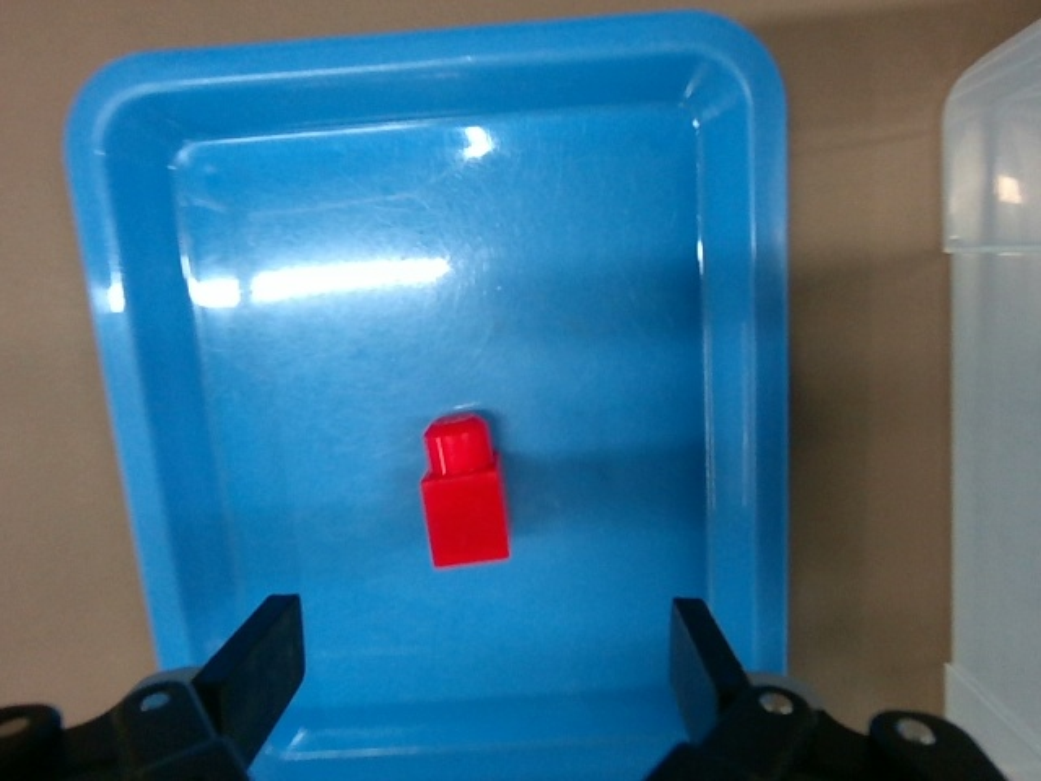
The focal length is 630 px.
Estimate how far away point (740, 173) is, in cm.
23.7
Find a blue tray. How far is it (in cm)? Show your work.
Position in the image: (407, 212)
Edge pixels: (117, 437), (786, 386)
Size in the image = √((786 - 117)² + (437 - 386)²) = 671 px
Real size ≈ 26.3 cm
Distance from the camera = focal length · real size / size in the image = 630 · 26.3 / 671 = 24.7 cm
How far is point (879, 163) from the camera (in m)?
0.26
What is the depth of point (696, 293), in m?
0.27
